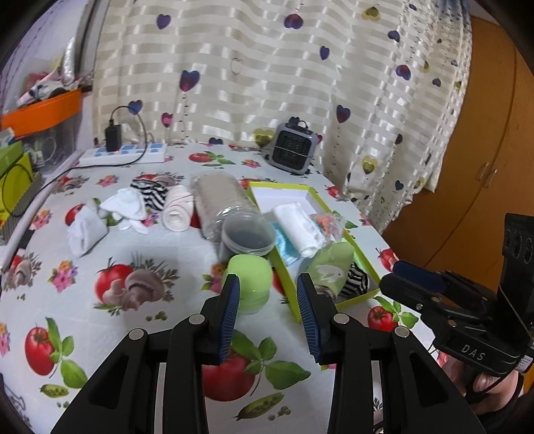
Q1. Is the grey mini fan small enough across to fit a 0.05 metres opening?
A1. nope

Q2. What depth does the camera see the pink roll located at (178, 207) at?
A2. 0.282 metres

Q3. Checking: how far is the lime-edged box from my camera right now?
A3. 0.416 metres

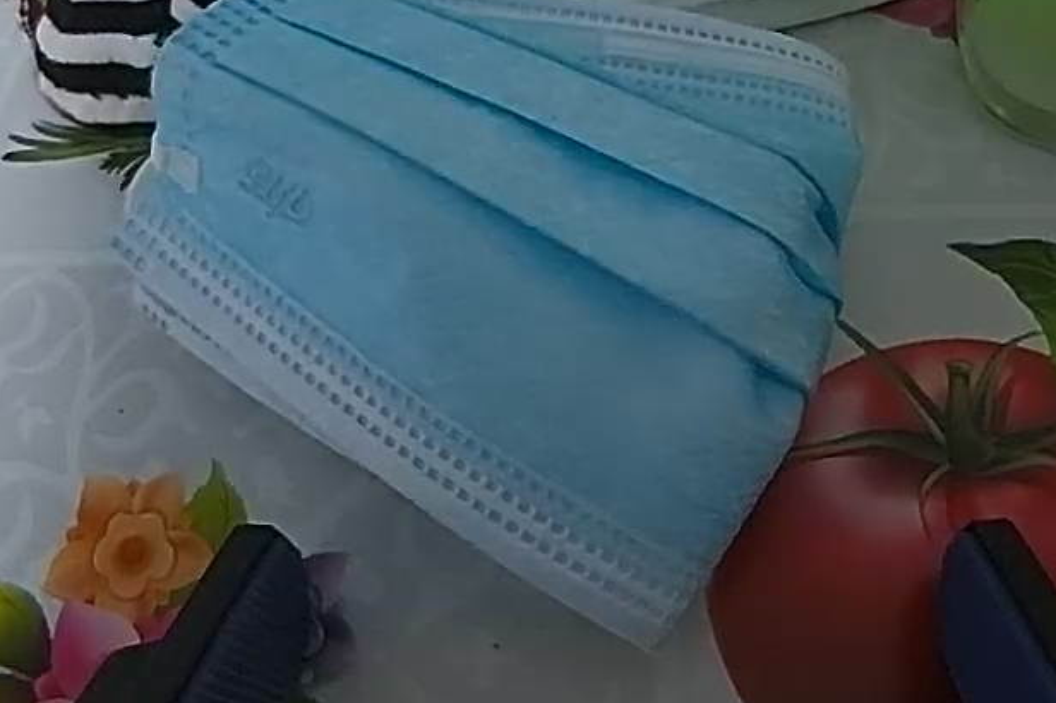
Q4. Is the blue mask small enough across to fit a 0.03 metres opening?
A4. nope

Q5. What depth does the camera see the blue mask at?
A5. 0.110 metres

